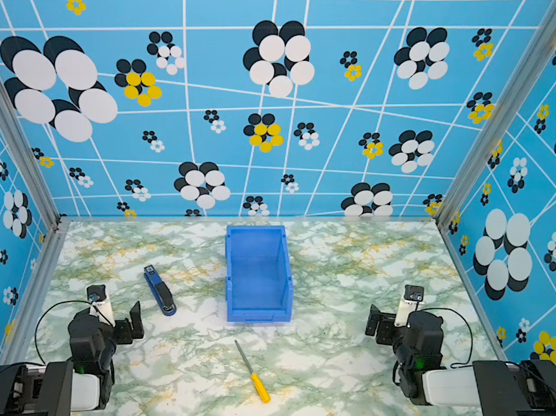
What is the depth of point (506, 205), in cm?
98.4
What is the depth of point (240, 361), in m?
0.944
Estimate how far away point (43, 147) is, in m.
1.075
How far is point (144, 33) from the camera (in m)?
0.859
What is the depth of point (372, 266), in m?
1.112
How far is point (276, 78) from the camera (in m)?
0.941
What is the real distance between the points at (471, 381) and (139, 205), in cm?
94.9
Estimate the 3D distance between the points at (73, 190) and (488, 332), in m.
1.188
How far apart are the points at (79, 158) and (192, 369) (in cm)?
63.4
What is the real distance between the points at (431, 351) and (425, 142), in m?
0.590
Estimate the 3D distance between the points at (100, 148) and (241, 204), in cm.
43.0
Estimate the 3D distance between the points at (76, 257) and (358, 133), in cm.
82.7
